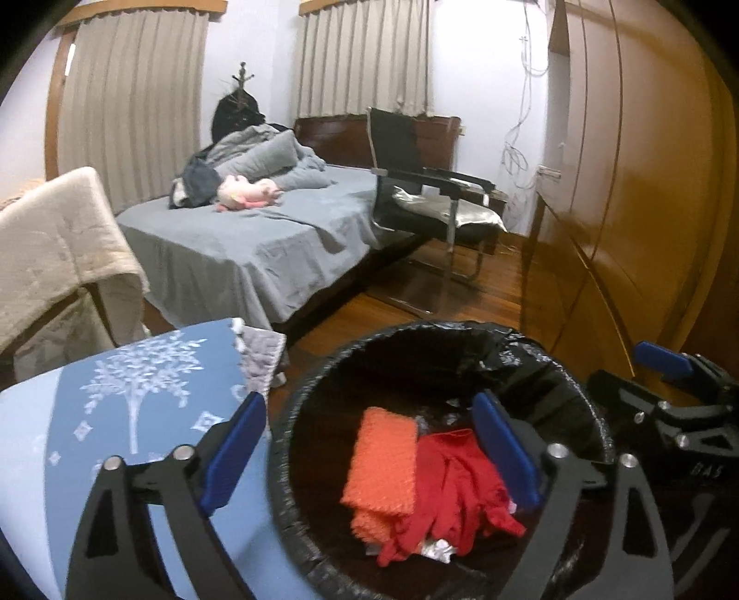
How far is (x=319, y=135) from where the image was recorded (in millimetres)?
2437

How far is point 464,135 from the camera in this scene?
1.929 m

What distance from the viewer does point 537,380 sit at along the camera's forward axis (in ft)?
0.935

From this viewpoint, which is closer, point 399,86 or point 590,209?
point 590,209

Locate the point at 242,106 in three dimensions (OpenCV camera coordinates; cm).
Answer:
(-127.4, -208.9, 205.5)

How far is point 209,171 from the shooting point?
4.215ft

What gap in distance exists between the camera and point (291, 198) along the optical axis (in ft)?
3.798

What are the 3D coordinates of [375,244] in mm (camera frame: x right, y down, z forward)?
(27, -333, 1322)

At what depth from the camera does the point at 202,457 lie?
6.9cm

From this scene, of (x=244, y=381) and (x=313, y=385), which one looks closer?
(x=313, y=385)

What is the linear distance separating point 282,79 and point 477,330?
136.14 inches

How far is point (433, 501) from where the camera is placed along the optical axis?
0.253 meters

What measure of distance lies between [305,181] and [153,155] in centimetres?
170.3

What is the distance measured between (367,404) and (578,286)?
556 mm

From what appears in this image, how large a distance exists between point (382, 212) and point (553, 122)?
1.790 metres

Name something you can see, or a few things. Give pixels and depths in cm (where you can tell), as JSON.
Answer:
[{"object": "black chair", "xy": [430, 194]}, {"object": "red cloth", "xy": [457, 484], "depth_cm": 27.5}, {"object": "orange mesh sleeve", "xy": [384, 466]}, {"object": "black-lined trash bin", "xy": [323, 369], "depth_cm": 28.8}, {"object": "grey bed", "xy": [257, 235], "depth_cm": 81.5}]

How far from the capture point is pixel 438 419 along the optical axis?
14.51 inches

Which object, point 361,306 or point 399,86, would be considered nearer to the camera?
point 361,306
